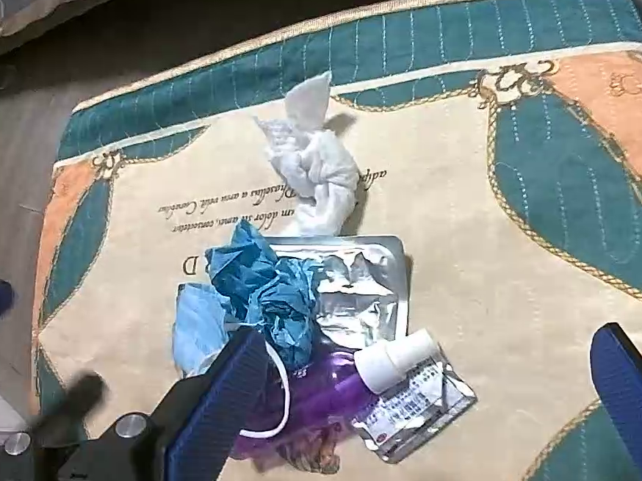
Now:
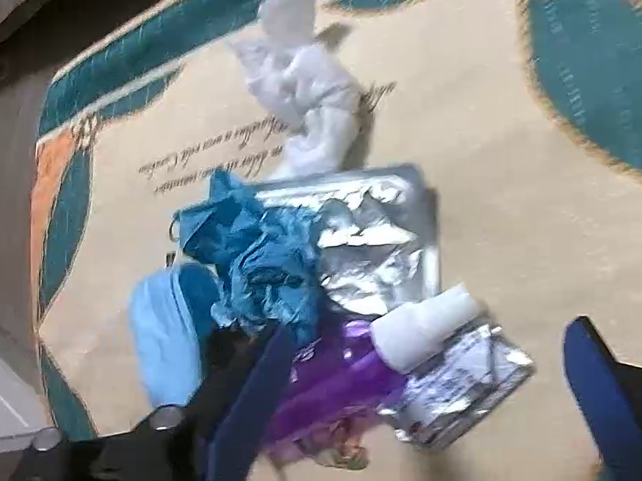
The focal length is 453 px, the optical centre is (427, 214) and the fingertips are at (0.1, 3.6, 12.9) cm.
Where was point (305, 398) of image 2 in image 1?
[296, 409]
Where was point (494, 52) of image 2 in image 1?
[467, 153]
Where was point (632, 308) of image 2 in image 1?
[558, 357]
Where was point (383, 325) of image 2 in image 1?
[363, 356]
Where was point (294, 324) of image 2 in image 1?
[294, 349]
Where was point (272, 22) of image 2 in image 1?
[294, 107]
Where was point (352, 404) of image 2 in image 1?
[333, 415]
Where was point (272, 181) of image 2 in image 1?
[283, 237]
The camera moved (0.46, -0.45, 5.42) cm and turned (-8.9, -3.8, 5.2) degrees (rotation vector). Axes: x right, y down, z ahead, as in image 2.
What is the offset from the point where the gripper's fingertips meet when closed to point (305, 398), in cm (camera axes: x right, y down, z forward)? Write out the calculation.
Match in image 1: (296, 409)
Lens distortion: too large to triangulate
Depth ~ 15.8 cm
Right of the camera ~ -4.6 cm
Down from the camera ~ 7.0 cm
From the fingertips = (right, down, depth) - fingertips = (-4.6, 7.0, 15.8) - (0.1, 3.6, 12.9) = (-4.7, 3.4, 2.9) cm
Is that point where the fingertips would close? no
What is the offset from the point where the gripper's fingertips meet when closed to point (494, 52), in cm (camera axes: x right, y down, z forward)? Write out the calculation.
Match in image 1: (467, 153)
Lens distortion: too large to triangulate
Depth ~ 18.5 cm
Right of the camera ~ 2.9 cm
Down from the camera ~ -7.0 cm
From the fingertips = (right, down, depth) - fingertips = (2.9, -7.0, 18.5) - (0.1, 3.6, 12.9) = (2.8, -10.6, 5.6) cm
Is that point where the fingertips would close? no
